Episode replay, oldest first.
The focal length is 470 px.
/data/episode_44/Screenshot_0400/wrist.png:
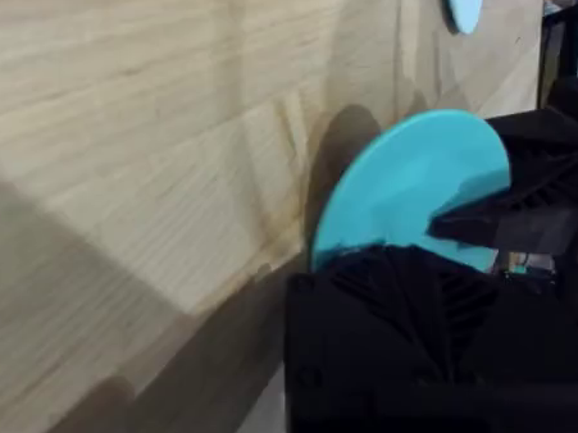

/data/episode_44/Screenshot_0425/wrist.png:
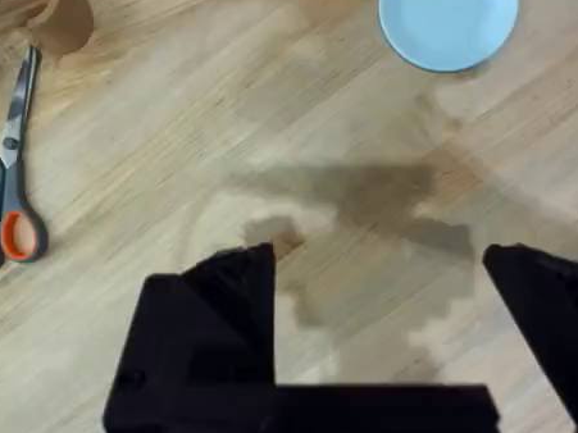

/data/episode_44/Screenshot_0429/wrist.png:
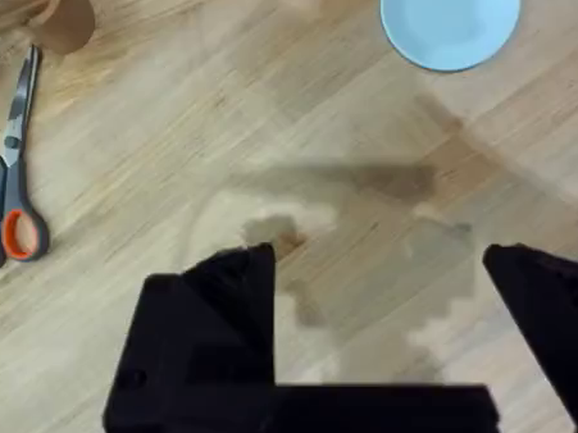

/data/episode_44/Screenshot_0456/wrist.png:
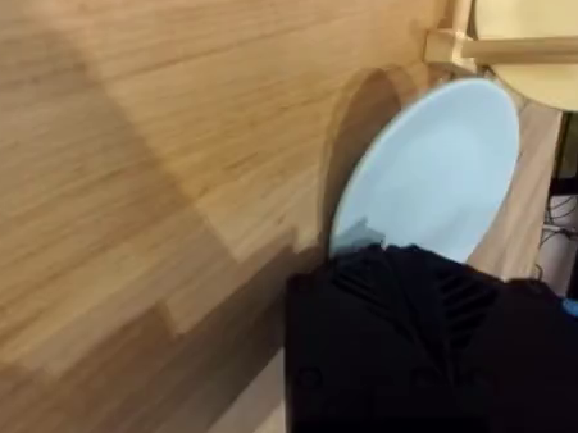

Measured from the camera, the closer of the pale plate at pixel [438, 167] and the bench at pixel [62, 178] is the bench.
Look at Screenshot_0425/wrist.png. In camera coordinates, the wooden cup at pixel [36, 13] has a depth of 37.4 cm.
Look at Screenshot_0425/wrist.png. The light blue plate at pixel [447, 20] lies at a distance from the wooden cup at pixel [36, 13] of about 34.1 cm.
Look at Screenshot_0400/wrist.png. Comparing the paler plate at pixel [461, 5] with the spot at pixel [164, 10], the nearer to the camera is the spot at pixel [164, 10].
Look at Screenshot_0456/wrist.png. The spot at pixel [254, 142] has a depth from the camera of 14.0 cm.
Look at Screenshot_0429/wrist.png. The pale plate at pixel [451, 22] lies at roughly 40.3 cm from the camera.
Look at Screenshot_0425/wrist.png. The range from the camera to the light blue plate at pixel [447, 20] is 40.4 cm.
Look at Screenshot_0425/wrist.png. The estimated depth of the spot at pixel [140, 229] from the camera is 41.8 cm.
